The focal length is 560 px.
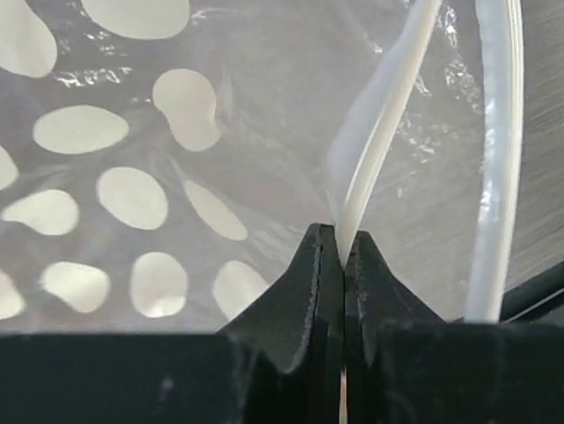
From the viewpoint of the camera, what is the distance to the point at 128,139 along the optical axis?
304 mm

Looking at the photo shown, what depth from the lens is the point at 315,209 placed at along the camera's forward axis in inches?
13.81

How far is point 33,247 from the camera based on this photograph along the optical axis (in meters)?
0.312

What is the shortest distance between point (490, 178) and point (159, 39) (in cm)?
23.6

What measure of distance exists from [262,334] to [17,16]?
248 mm

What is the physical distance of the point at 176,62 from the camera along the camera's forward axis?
296mm

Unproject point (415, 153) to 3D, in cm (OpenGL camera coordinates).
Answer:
(8.7, 3.8, -35.7)

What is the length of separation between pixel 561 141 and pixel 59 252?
33.8cm

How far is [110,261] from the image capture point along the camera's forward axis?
0.327m

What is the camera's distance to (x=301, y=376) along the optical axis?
0.044m

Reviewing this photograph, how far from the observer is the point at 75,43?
28.0 cm

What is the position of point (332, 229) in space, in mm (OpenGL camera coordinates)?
(13, -4, -139)

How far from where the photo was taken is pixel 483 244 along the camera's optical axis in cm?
39.4

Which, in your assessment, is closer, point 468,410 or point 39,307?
point 468,410

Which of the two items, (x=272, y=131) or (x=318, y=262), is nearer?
(x=318, y=262)

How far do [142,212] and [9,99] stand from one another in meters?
0.086

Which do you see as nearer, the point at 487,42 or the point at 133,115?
the point at 133,115

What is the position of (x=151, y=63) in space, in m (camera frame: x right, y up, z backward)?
(-0.066, 0.076, -0.293)

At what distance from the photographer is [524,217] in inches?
15.92

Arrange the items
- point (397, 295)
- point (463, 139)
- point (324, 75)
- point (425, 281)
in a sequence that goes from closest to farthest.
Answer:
point (397, 295) < point (324, 75) < point (463, 139) < point (425, 281)

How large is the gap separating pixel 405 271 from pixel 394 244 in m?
0.025

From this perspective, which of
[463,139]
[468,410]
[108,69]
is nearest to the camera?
[468,410]

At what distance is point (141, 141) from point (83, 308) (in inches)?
4.01
